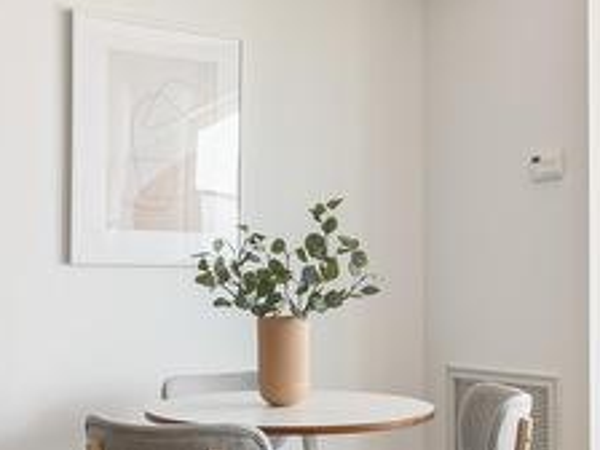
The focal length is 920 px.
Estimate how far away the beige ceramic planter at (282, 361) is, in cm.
259.0
